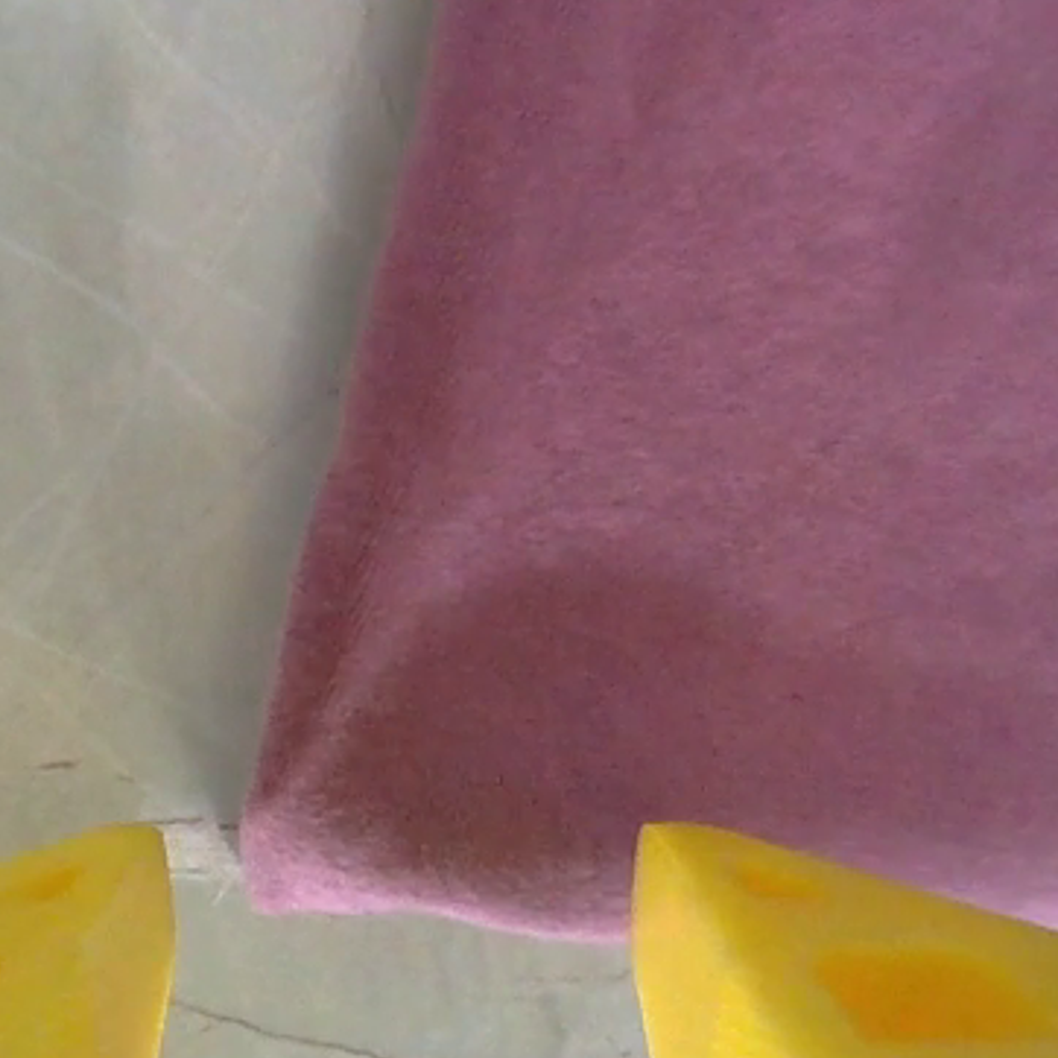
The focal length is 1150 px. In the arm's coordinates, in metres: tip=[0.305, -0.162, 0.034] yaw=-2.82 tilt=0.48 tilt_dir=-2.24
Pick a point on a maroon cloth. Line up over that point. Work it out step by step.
Maroon cloth: pixel (840, 469)
Spot straight below the gripper: (362, 834)
Offset right in the image ≈ 0.049 m
Offset up in the image ≈ 0.029 m
Image right, in the arm's axes = (cos(yaw), sin(yaw)) = (cos(-2.82), sin(-2.82)) = (-0.949, -0.316)
Image up, in the arm's axes = (-sin(yaw), cos(yaw)) = (0.316, -0.949)
Move = offset right · image right + offset up · image up = 0.049 · (-0.949, -0.316) + 0.029 · (0.316, -0.949) = (-0.037, -0.043) m
New position = tip + move = (0.305, -0.162) + (-0.037, -0.043) = (0.268, -0.205) m
Distance to move = √((-0.037)² + (-0.043)²) = 0.057 m
Lined up before the move (within 0.02 m)? 0.057 ≥ 0.02, so no
